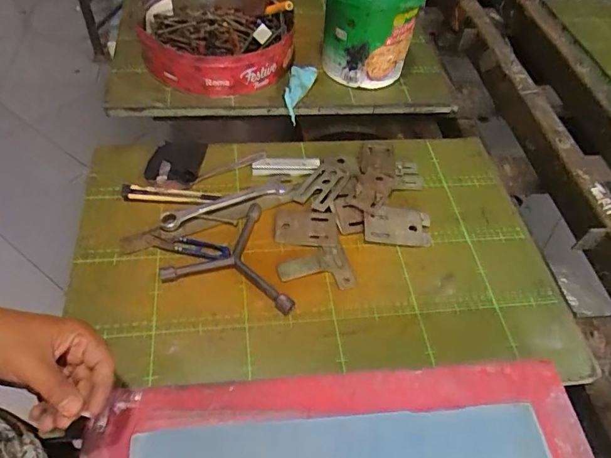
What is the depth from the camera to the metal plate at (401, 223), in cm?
62.2
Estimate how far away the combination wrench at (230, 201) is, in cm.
62.7
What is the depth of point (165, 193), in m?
0.61
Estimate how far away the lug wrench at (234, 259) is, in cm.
57.5
